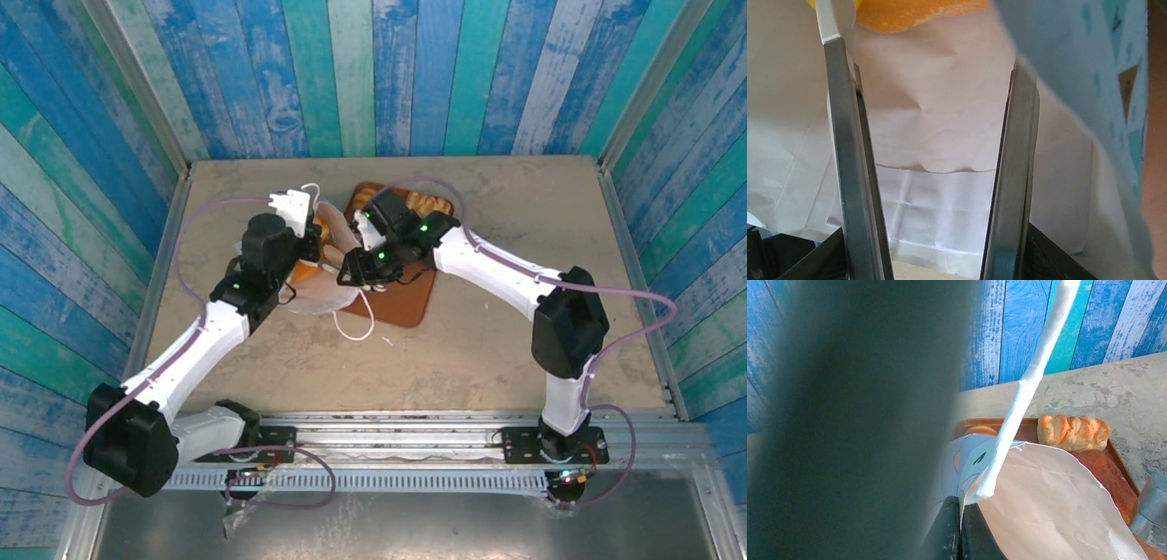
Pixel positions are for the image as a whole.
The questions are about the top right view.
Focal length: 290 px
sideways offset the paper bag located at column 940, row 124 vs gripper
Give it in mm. right 3
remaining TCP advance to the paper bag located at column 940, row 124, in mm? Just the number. 146
